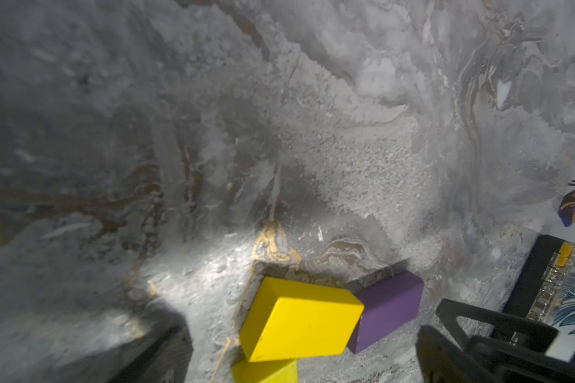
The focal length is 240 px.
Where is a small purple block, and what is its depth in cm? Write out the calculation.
Pixel: (388, 310)
Edges: (367, 286), (395, 330)
Size in pixels = √((395 − 367)² + (330 − 286)²) = 52 px
Real size ≈ 3.5 cm
Depth = focal length × real size / size in pixels = 240 × 3.5 / 52 = 16.2 cm
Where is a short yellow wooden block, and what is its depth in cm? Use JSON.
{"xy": [299, 321], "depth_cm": 11.0}
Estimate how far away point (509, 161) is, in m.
0.221
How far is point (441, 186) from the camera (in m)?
0.170
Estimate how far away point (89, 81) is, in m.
0.062
